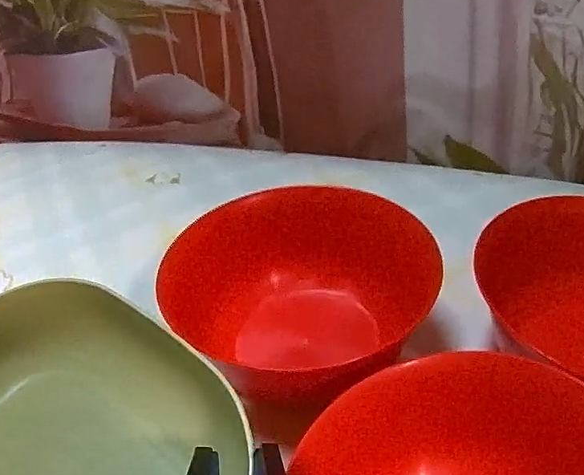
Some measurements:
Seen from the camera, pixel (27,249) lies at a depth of 37.5 cm.
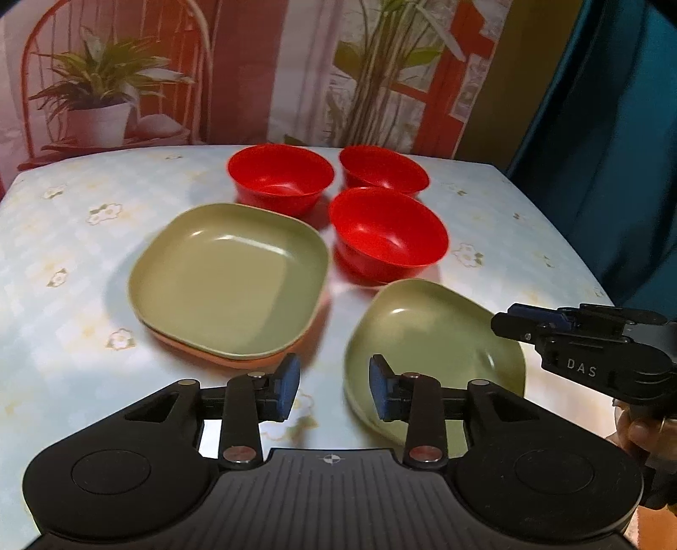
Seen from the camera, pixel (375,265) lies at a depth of 26.9 cm.
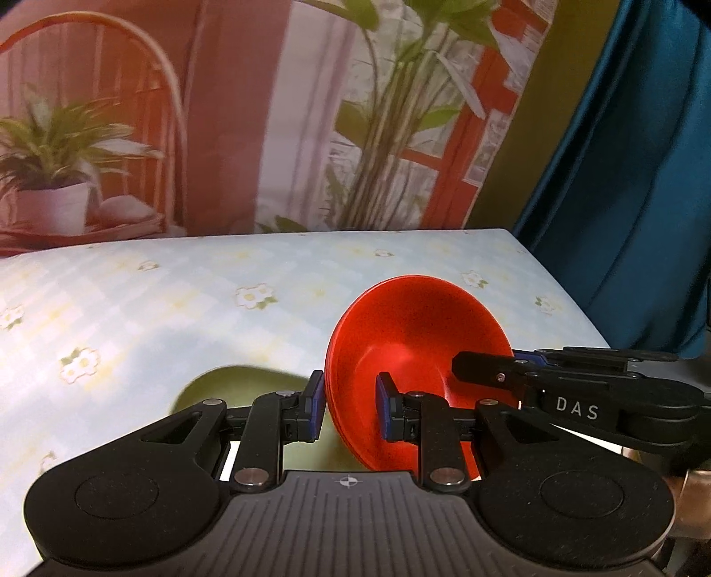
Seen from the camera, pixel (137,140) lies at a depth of 34.2 cm.
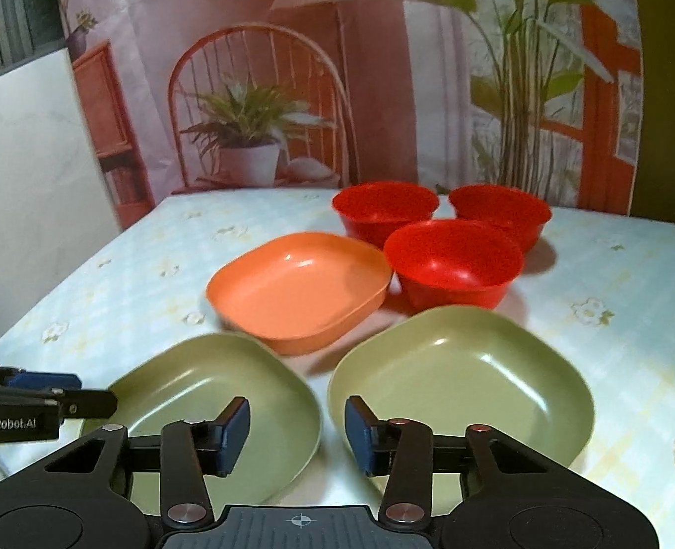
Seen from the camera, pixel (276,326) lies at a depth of 31.7 cm.
